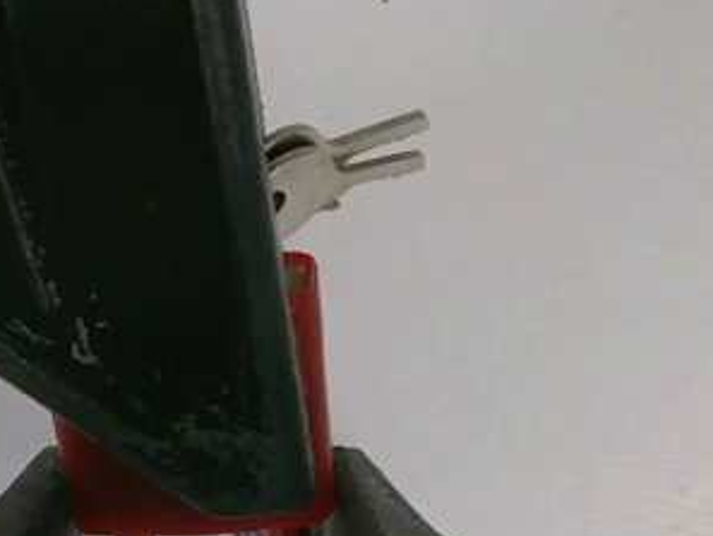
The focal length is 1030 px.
Question: Tell me if the spot at pixel (159, 407) is nearer to the camera than 4 cm. (yes/no)
Answer: No

Question: From this vantage point, how far off is the spot at pixel (435, 383)? [cm]
Answer: 40.5 cm

Question: Which has the larger depth value, the spot at pixel (618, 484) or the spot at pixel (291, 380)?
Answer: The spot at pixel (618, 484)

Question: How far back from the lens is the spot at pixel (397, 66)? [cm]
Answer: 38.0 cm

